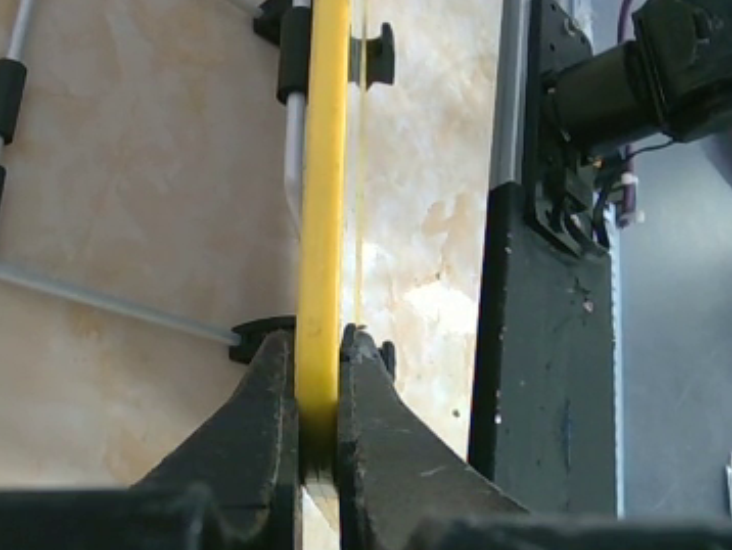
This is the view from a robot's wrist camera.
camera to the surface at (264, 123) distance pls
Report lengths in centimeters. About 34.0 centimeters.
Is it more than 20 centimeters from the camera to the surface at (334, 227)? No
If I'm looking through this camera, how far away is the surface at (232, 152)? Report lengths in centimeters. Estimated at 32.1 centimeters.
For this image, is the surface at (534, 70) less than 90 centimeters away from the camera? Yes
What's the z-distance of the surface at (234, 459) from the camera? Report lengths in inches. It's about 3.4 inches away.
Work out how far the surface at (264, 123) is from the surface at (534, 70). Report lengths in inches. Best guess: 10.1 inches.
